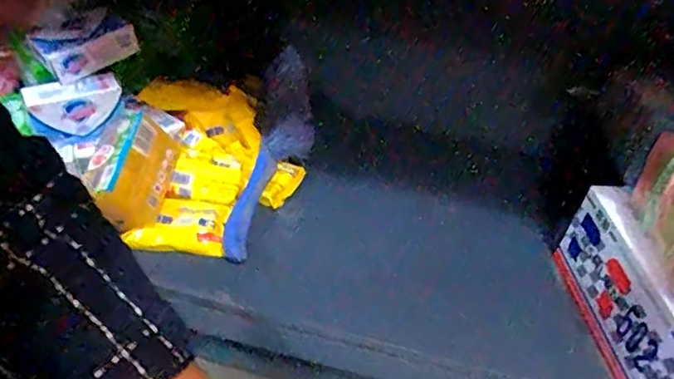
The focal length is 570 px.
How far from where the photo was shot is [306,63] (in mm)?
626

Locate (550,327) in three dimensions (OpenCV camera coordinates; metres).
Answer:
(0.242, 0.156, 0.646)

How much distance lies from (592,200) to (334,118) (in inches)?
11.45

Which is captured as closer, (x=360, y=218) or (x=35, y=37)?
(x=35, y=37)

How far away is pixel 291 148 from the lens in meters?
0.710

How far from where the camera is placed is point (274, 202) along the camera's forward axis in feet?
2.206

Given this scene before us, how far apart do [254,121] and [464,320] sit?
1.172 feet

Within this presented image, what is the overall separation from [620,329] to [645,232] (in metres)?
0.097

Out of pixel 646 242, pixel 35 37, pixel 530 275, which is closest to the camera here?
pixel 646 242

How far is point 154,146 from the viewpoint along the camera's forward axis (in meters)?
0.624

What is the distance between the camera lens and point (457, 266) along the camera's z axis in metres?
0.718

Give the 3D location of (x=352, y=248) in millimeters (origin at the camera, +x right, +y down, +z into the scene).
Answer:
(20, 76, 725)

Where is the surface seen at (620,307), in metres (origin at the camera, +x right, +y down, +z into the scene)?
(0.274, 0.113, 0.550)

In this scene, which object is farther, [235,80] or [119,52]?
[235,80]

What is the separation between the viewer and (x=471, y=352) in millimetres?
689

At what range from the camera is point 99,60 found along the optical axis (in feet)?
2.066

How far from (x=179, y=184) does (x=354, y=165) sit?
0.204m

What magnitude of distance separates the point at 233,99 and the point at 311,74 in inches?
4.94

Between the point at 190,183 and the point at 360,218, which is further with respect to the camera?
the point at 360,218

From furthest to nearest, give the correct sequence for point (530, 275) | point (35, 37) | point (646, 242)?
point (530, 275) → point (35, 37) → point (646, 242)

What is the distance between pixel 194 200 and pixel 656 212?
1.553 ft

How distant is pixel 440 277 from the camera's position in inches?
28.05

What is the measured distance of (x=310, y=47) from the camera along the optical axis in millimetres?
605
